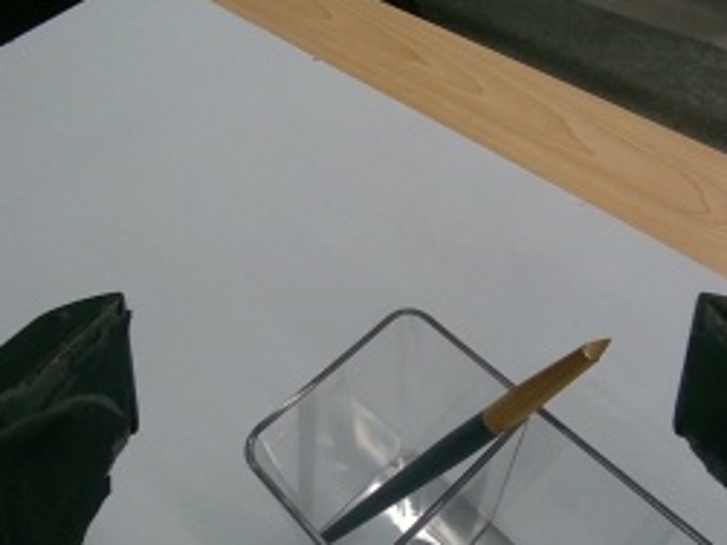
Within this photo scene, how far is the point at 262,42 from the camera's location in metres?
0.429

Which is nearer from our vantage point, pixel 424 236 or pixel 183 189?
pixel 424 236

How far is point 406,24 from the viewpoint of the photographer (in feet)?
1.531

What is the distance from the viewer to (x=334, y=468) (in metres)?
0.199

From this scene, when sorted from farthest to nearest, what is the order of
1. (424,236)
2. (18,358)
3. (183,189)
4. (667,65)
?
(667,65) → (183,189) → (424,236) → (18,358)

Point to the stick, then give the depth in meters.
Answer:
[467,439], 0.159 meters

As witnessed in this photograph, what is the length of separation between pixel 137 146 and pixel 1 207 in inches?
3.31

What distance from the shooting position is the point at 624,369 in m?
0.269

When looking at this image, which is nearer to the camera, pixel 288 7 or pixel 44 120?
pixel 44 120

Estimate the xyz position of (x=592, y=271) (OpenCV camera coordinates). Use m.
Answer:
(0.108, 0.000, 0.300)

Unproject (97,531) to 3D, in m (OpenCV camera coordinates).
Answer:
(-0.105, 0.103, 0.242)

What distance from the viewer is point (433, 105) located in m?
0.410

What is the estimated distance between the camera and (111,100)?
1.329 feet

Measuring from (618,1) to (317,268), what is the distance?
4.947 ft

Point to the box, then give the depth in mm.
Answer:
(488, 526), 231 mm

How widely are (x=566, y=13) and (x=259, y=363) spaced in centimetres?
149.6

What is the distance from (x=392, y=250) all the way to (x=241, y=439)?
0.385ft

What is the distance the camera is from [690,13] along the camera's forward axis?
1482 millimetres

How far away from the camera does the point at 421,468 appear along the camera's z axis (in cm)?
17.3
